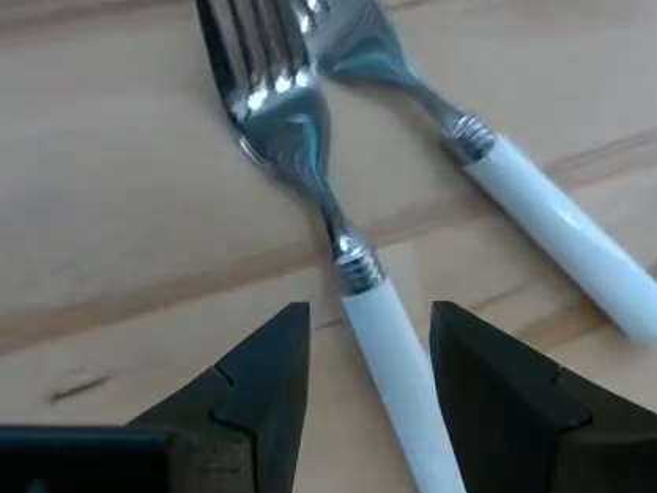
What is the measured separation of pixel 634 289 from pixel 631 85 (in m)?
0.061

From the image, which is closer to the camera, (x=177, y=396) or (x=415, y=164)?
(x=177, y=396)

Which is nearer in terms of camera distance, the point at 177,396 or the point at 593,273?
the point at 177,396

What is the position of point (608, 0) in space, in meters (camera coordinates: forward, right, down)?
(0.147, 0.082, -0.072)

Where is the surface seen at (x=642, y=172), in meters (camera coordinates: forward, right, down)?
(0.155, 0.096, -0.023)

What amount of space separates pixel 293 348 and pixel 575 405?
0.041 metres

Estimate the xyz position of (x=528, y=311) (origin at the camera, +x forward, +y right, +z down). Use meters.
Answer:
(0.145, 0.057, 0.018)

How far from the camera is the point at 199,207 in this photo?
4.54 inches

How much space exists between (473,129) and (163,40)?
78 mm

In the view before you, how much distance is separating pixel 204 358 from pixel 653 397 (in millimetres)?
141

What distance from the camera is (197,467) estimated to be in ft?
0.123

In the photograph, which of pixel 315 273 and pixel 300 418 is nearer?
pixel 300 418

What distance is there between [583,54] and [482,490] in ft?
0.409

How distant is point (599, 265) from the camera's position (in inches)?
5.57

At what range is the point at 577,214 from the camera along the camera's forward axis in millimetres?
141

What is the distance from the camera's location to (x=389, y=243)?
13.0cm

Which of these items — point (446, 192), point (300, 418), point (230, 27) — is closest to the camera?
point (300, 418)

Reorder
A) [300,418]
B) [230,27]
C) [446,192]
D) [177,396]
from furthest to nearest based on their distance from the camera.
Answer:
[446,192], [230,27], [300,418], [177,396]

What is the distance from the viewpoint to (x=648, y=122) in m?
0.154

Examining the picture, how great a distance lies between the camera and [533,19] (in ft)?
0.458

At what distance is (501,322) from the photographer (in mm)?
142

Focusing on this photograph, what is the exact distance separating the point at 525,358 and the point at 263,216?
66mm

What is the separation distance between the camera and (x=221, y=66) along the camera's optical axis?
0.113m
